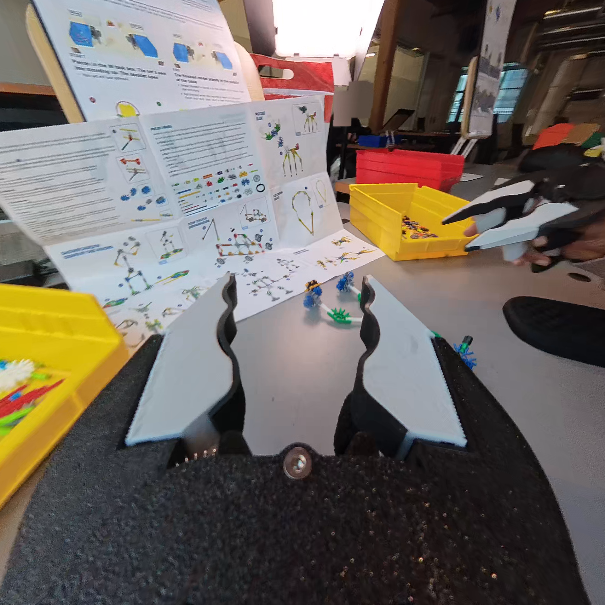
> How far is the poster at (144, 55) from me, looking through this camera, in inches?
~14.9 in
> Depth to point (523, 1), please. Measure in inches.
~172.7 in
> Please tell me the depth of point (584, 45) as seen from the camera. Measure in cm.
~435.9 cm
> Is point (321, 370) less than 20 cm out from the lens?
Nope
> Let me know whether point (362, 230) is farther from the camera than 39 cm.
Yep
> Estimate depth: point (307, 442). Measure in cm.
~23.6 cm
